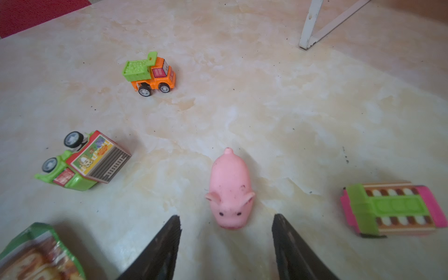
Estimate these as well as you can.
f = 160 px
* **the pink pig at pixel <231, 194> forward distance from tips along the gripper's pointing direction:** 1.2 cm
